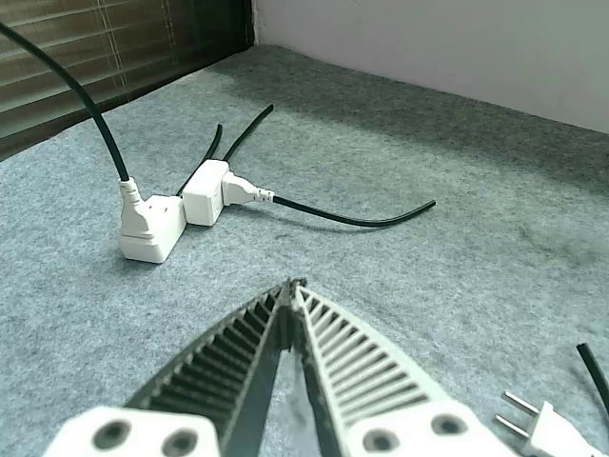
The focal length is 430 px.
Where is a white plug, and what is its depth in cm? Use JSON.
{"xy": [153, 224], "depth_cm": 26.9}
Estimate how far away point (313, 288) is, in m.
0.260
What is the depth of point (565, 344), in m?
0.228
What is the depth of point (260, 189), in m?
0.309
